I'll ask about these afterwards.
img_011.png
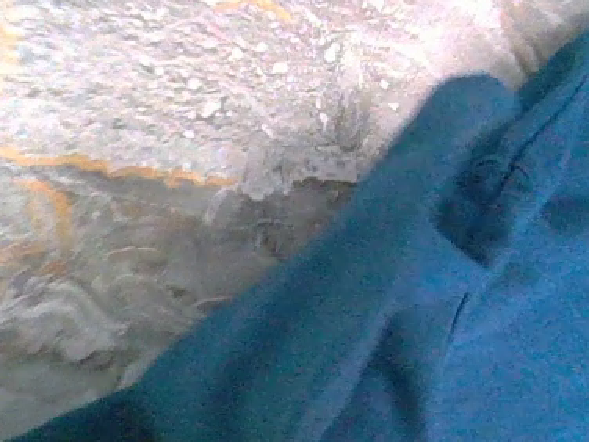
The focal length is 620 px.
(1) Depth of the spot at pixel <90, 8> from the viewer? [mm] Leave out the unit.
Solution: 159
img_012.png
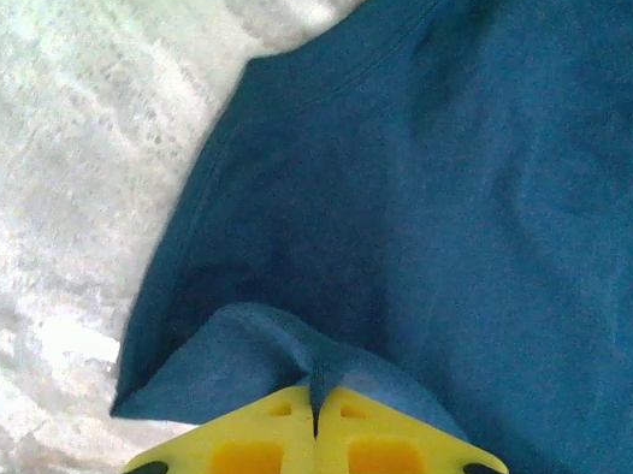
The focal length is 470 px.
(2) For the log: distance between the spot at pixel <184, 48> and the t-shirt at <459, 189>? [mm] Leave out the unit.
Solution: 147
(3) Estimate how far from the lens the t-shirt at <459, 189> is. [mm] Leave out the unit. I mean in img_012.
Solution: 243
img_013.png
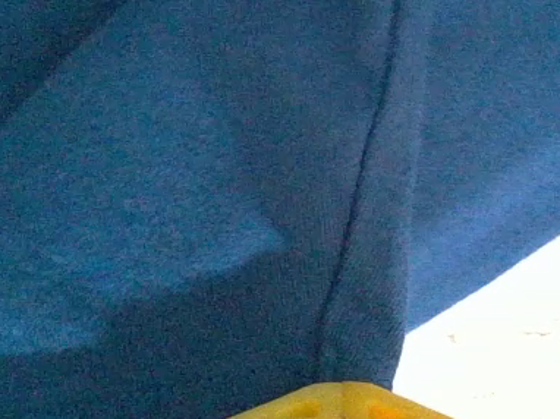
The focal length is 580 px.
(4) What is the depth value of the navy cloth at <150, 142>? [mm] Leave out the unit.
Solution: 98
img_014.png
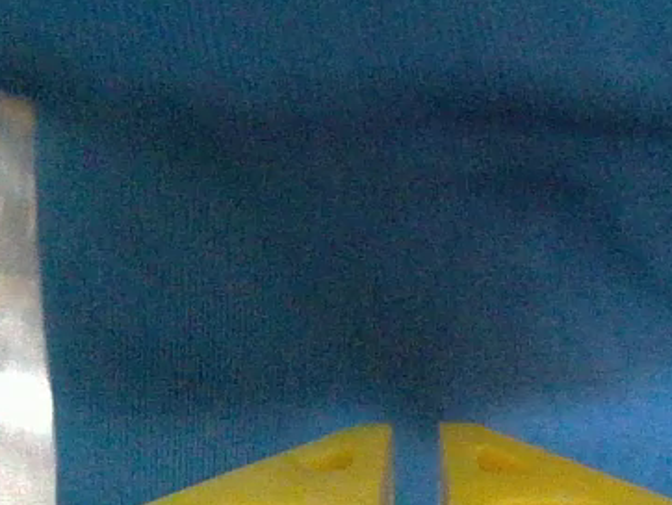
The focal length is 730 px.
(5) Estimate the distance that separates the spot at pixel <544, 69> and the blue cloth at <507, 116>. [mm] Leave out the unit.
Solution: 9
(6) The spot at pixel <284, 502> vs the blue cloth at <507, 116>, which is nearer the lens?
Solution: spot at pixel <284, 502>
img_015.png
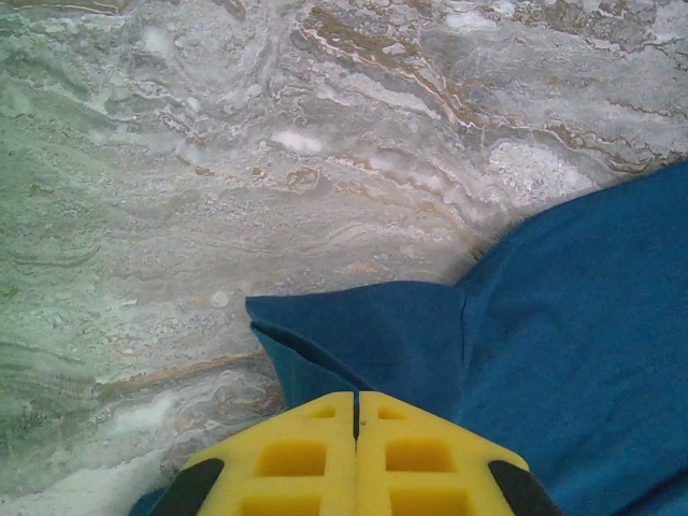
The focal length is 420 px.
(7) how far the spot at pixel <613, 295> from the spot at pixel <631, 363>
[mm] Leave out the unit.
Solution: 50
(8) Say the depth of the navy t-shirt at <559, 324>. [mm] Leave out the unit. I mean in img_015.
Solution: 289
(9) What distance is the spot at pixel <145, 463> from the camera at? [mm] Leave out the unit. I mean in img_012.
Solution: 63
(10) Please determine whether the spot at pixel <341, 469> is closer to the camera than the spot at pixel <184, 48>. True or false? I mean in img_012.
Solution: true
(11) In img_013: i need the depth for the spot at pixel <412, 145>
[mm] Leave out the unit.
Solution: 108
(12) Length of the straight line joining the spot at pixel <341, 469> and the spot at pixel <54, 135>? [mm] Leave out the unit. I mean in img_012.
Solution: 166
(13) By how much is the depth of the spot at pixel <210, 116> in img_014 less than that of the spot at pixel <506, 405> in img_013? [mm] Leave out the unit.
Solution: 64
